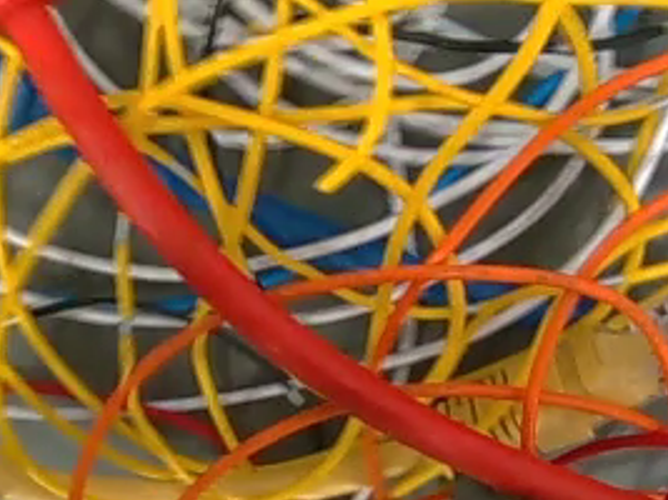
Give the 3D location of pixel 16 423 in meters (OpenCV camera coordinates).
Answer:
(-0.053, 0.029, 0.157)

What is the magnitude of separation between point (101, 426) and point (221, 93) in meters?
0.052

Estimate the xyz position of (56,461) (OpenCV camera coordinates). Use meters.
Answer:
(-0.046, 0.035, 0.157)

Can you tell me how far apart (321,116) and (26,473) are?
0.072 metres

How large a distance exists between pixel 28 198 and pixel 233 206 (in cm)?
3.2

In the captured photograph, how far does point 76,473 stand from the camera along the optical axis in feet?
0.480

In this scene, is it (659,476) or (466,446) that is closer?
(466,446)

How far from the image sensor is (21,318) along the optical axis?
5.67 inches

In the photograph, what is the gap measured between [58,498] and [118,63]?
0.068 m

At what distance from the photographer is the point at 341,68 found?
0.452ft

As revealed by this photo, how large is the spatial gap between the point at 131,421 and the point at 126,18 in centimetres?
6.0

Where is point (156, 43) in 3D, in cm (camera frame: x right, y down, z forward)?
(-2.3, -2.7, 13.0)

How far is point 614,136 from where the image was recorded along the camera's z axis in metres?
0.142

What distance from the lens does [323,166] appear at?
0.146 meters

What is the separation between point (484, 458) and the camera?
122 mm

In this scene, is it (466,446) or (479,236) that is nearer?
(466,446)

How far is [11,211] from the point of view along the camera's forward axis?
0.484 ft

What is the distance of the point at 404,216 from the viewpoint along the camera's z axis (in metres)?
0.140

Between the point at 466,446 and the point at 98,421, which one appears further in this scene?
the point at 98,421

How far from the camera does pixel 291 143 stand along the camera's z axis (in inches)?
5.64

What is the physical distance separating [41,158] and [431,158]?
2.27 inches
